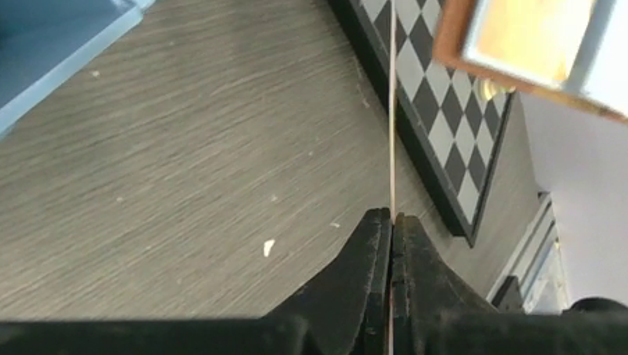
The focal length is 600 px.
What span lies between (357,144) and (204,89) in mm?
141

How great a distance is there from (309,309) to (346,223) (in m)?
0.320

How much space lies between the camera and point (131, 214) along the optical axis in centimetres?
27.2

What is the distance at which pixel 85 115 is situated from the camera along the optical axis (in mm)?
257

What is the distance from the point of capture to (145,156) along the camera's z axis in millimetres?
279

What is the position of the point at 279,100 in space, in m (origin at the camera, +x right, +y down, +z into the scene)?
(-0.019, -0.045, 0.356)

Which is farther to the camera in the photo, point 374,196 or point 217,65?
point 374,196

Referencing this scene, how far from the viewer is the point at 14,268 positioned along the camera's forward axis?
0.232m

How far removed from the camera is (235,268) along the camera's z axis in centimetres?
31.9

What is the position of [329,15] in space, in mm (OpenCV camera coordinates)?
(11, -109, 401)

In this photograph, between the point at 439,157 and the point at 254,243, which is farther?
the point at 439,157

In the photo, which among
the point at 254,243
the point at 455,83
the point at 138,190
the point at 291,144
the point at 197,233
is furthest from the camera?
the point at 455,83

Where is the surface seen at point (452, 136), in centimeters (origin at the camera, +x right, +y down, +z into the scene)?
(11.9, -3.5, 50.5)

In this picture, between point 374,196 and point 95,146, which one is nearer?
point 95,146

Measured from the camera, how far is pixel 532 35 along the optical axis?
0.263m

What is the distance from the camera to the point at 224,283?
31.3 cm

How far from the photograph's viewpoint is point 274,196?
1.139ft

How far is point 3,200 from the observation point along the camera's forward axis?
230mm

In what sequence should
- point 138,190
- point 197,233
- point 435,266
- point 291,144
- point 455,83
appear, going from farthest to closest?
point 455,83 → point 291,144 → point 197,233 → point 138,190 → point 435,266

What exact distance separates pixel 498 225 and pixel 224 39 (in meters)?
0.424

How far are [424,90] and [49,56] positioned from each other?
13.24 inches

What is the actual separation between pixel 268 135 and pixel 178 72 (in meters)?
0.069

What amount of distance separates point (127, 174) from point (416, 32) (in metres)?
0.271
